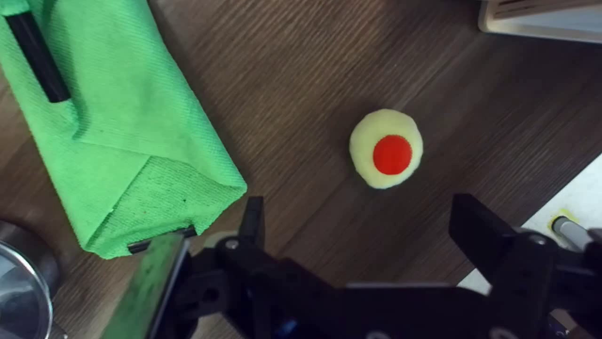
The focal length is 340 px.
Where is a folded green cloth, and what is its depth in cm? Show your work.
Pixel: (122, 118)
Endpoints: (36, 145), (185, 79)
Span in the image = √((185 − 36)² + (145 − 79)²) = 163 px
Real span ≈ 10.6 cm
Depth = focal length × real span ÷ span in the image = 340 × 10.6 ÷ 163 = 22.1 cm
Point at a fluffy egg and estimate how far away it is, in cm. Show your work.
Pixel: (385, 148)
Endpoints: (370, 113), (402, 182)
Span in the image = √((402 − 370)² + (182 − 113)²) = 76 px
Real span ≈ 5.4 cm
Depth = focal length × real span ÷ span in the image = 340 × 5.4 ÷ 76 = 24.2 cm
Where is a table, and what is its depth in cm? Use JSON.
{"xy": [301, 141], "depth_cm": 25.6}
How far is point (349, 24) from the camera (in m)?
0.23
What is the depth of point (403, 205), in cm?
28.5
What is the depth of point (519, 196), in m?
0.30
